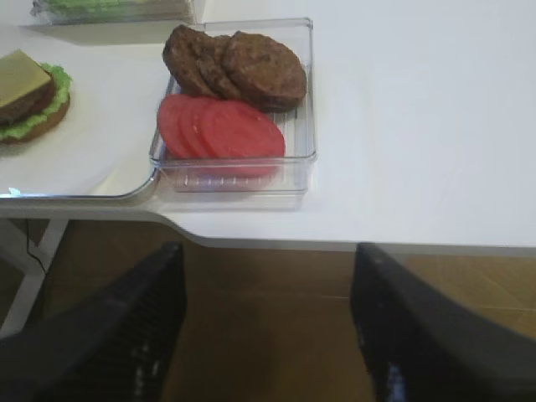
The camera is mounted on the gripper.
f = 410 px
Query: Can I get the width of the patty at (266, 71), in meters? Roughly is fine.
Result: 0.09 m
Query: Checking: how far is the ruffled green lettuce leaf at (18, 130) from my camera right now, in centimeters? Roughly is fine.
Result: 39 cm
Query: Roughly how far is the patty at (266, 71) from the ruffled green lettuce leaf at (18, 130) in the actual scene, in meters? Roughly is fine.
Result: 0.24 m
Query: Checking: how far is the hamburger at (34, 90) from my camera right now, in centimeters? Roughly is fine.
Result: 39 cm
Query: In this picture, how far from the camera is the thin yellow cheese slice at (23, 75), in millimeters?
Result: 399 mm
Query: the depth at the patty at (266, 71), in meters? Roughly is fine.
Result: 0.40 m
